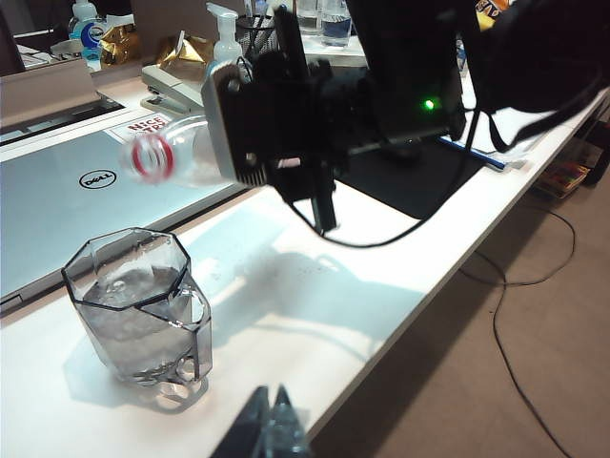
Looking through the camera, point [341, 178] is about 581 millimetres away.
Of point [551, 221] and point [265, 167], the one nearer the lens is point [265, 167].
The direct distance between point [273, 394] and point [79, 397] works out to 146 millimetres.
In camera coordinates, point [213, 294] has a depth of 415 millimetres.
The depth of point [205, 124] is 287 millimetres.
